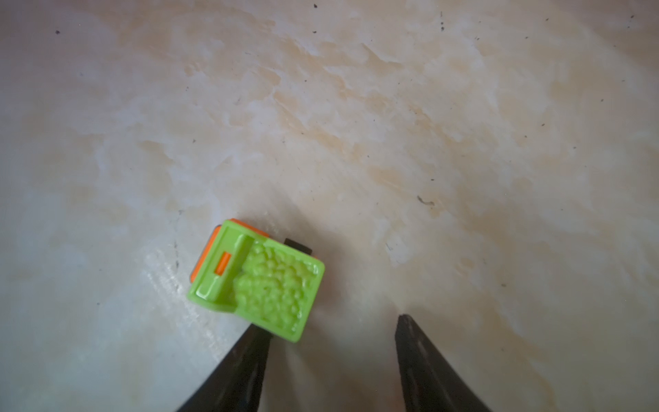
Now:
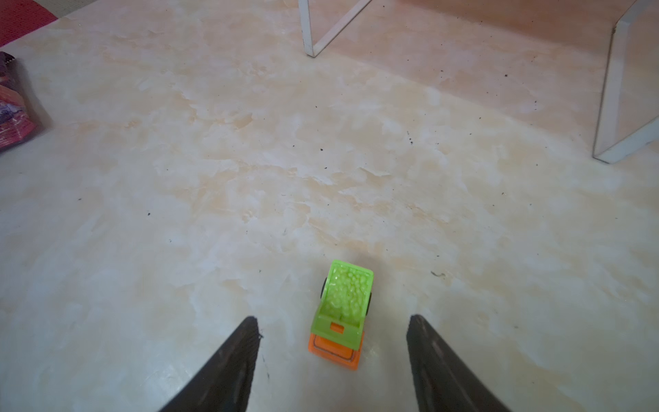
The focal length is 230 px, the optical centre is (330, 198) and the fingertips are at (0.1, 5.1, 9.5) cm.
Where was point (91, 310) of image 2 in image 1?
out of view
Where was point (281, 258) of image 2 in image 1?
[226, 132]
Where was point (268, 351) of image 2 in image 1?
[183, 237]
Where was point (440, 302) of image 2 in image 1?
[418, 234]
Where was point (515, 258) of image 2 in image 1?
[530, 206]
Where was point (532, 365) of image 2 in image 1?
[509, 331]
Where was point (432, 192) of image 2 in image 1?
[450, 99]
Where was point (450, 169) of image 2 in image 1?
[483, 77]
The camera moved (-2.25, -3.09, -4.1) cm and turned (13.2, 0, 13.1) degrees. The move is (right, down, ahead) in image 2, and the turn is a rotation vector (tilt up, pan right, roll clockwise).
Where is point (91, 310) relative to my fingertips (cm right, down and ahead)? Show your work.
Same point in image 1: out of view, so can't triangulate
Estimated depth: about 15.6 cm
Right of the camera: about -16.3 cm
Down from the camera: about 7.1 cm
From the fingertips = (right, down, depth) - fingertips = (-16.3, 7.1, 15.6) - (0.1, 5.1, 9.5) = (-16.4, 2.0, 6.1) cm
Would the fingertips close on that exact spot? no
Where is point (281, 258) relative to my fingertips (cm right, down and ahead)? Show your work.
Same point in image 1: (226, 132)
Lens distortion: small
With the camera's turn undone = (226, 132) rotated by (-13.2, 0, -13.1) degrees = (223, 211)
Shift in x = 223 - 281 = -58 px
Pixels from centre = 223 - 330 = -107 px
Depth = (focal length * move right - pixels from centre * move ahead) / shift = (230 * (-2.25) - (-107) * (-4.1)) / (-58) = (-517.5 - 438.7) / (-58) = -956.2 / (-58) = 16.5 cm
Right of the camera: about -3.5 cm
Down from the camera: about 4.0 cm
From the fingertips = (right, down, depth) - fingertips = (-3.5, 4.0, 16.5) - (0.1, 5.1, 9.5) = (-3.6, -1.1, 7.0) cm
Would the fingertips close on that exact spot? no
